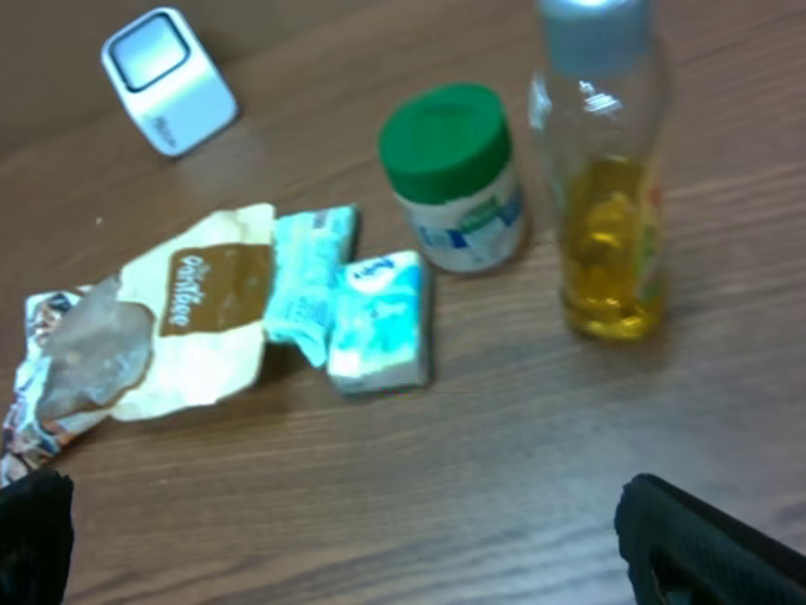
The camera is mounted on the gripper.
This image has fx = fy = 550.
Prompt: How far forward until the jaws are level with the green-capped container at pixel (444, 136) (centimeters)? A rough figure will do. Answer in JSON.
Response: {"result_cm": 20}

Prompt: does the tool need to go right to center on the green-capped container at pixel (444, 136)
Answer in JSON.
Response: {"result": true}

